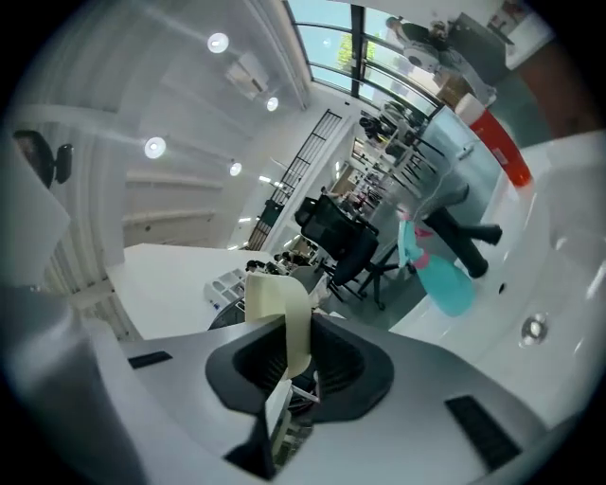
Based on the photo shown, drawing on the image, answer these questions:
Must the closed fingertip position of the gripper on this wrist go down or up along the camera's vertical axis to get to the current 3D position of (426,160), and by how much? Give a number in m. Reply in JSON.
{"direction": "up", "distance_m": 1.120}

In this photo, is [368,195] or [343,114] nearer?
[368,195]

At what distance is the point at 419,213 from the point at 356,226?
79.7cm

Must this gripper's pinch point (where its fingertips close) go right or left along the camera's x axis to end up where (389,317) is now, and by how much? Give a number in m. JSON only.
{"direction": "right", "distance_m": 0.646}

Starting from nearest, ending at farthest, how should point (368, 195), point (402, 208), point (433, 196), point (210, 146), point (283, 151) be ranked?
1. point (433, 196)
2. point (402, 208)
3. point (368, 195)
4. point (210, 146)
5. point (283, 151)

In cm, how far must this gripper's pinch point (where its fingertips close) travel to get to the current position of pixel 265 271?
232.5

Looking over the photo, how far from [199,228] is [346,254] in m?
6.924

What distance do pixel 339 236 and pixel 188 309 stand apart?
2425 millimetres

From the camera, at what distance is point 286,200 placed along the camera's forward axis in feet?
20.519

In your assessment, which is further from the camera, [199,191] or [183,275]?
[199,191]

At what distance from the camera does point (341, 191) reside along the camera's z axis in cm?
781.7

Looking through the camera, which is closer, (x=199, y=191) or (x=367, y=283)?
(x=367, y=283)

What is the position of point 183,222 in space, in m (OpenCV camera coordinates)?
(-5.008, -0.874, 4.824)

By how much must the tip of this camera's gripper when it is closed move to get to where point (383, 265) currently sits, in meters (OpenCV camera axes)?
(0.731, 0.154, 1.101)

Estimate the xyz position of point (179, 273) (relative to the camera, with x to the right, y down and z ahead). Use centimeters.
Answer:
(-231.8, 55.9, 211.9)

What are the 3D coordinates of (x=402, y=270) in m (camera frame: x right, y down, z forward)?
(0.889, 0.246, 1.126)

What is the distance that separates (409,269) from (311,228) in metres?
1.034

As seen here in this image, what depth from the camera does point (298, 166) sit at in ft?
18.832

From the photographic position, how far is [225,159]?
4.972 m

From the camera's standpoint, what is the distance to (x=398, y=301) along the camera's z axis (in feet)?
3.088

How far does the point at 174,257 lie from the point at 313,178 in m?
5.258

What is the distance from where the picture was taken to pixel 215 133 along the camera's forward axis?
3759 mm

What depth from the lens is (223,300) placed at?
2146 mm

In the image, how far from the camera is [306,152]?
18.032 ft

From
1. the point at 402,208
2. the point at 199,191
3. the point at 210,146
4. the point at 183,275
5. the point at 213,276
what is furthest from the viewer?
the point at 199,191

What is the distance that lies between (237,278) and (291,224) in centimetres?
367.0

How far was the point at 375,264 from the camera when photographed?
124.3cm
